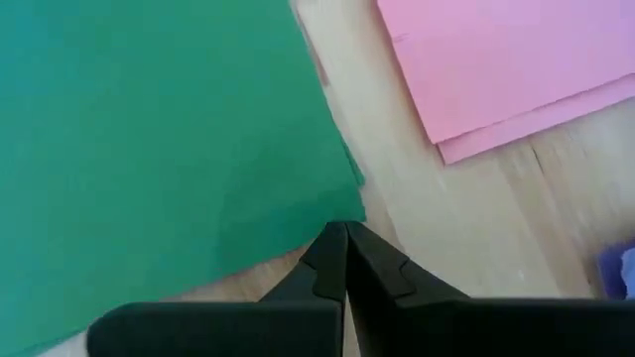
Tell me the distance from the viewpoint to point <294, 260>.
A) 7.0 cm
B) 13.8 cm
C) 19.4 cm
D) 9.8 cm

D

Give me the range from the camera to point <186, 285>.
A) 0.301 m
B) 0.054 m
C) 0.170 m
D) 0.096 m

D

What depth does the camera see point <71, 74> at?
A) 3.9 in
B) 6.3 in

A

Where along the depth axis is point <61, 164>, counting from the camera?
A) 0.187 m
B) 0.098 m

B

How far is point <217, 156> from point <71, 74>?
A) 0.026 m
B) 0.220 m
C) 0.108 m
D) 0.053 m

D

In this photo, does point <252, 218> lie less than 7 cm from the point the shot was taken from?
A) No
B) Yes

A

